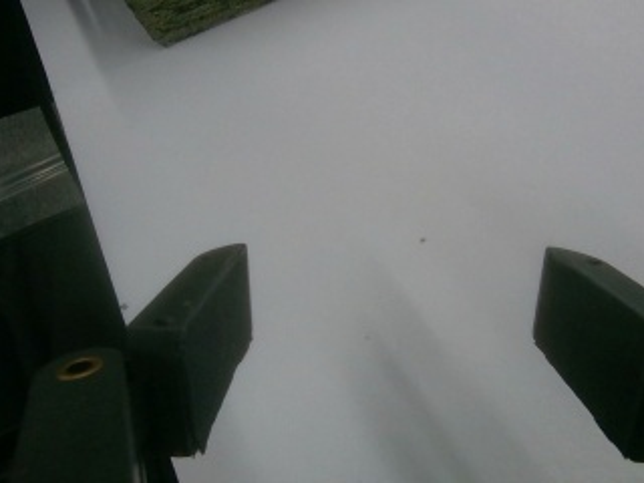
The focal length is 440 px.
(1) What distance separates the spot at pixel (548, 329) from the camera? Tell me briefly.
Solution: 93 millimetres from the camera.
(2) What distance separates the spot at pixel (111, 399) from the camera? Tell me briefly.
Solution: 63 millimetres from the camera.
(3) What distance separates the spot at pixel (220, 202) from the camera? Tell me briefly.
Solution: 234 millimetres from the camera.
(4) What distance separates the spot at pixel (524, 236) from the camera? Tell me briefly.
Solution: 194 millimetres from the camera.
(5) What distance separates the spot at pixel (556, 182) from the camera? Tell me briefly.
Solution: 208 millimetres from the camera.
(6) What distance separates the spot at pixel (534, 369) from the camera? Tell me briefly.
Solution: 161 millimetres from the camera.
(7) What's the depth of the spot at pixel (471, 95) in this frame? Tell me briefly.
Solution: 252 millimetres from the camera.
